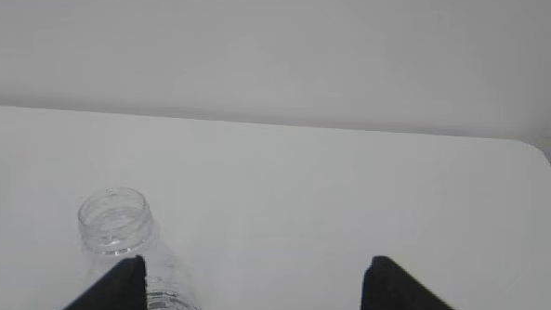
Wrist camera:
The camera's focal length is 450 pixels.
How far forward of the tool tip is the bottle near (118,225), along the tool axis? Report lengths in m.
0.071 m
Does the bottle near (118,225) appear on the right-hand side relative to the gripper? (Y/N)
N
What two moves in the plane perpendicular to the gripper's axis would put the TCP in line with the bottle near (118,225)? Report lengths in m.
left by 0.056 m and down by 0.026 m
